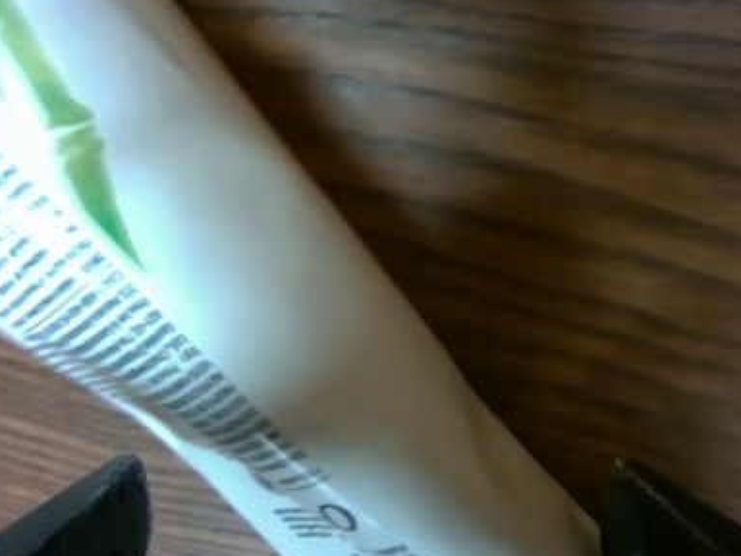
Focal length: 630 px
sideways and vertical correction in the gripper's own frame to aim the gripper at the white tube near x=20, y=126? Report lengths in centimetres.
It's 4.5 centimetres to the left and 5.4 centimetres up.
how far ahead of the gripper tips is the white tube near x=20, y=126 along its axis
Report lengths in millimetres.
7 millimetres in the pointing direction.
